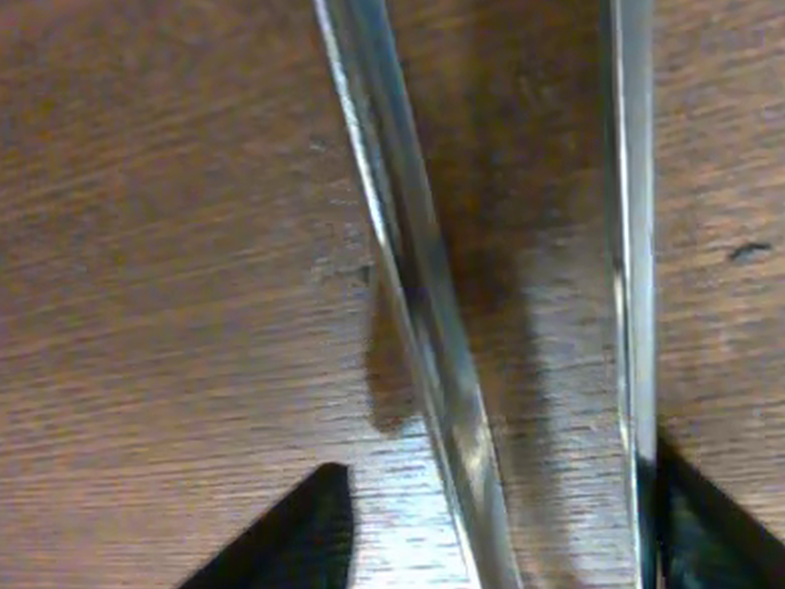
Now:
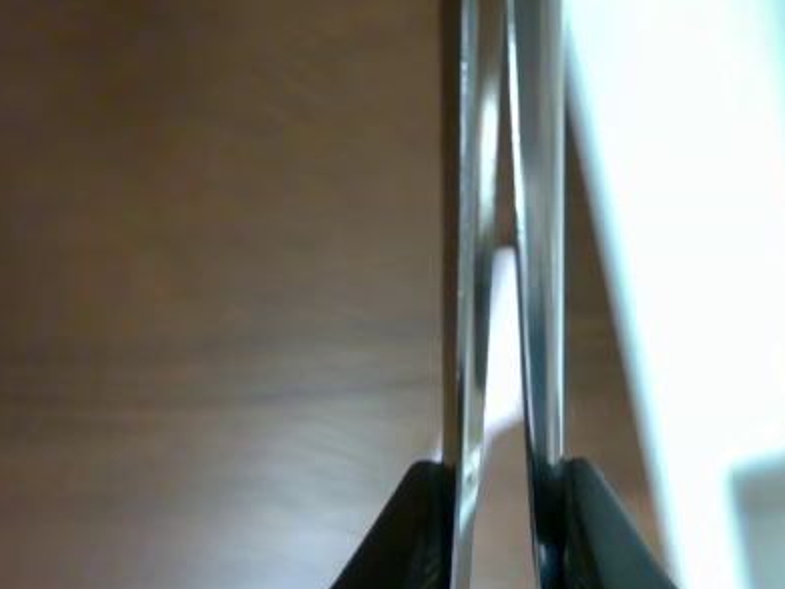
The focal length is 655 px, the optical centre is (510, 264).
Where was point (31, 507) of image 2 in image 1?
out of view
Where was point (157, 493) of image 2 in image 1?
out of view
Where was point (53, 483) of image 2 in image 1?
out of view
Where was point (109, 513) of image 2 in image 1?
out of view
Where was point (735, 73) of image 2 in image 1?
out of view
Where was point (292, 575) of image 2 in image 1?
out of view
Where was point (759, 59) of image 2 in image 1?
out of view
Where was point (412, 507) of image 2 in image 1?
on the gripper
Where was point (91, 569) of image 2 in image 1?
out of view
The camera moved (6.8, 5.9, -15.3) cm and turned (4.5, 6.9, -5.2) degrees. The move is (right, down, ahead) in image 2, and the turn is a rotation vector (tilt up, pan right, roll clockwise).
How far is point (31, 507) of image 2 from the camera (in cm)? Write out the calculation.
Match in image 1: out of view, so can't triangulate
Depth by eye ≈ 33.0 cm
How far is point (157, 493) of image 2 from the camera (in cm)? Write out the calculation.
Match in image 1: out of view, so can't triangulate
Depth by eye ≈ 31.4 cm
